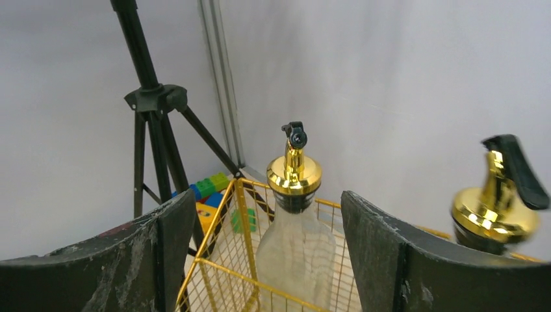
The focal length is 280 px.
> Is the gold-topped bottle at (294, 247) further back in the scene than the point at (408, 244)?
A: No
B: Yes
B: Yes
> Which of these two is further from the camera: the point at (191, 205), the point at (114, 130)?
A: the point at (191, 205)
B: the point at (114, 130)
B: the point at (114, 130)
> Depth estimate for the point at (390, 79), please.
A: 0.581 meters
B: 0.361 meters
C: 0.936 meters
B: 0.361 meters
